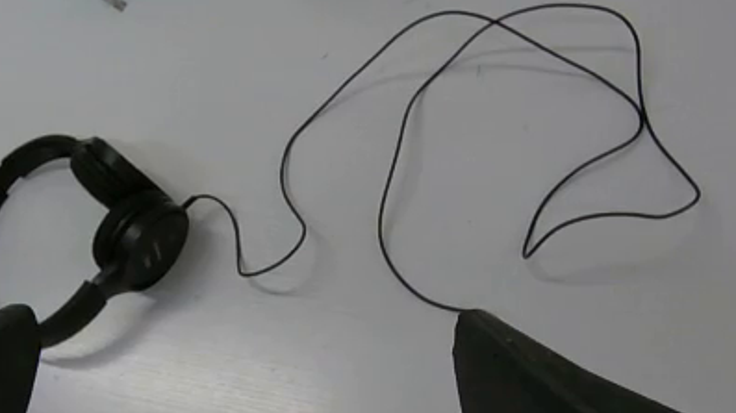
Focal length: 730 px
Operator: Is the gap between the fingertips and the black headphones at pixel 139,236 smaller than 0.6 metres?
Robot: Yes
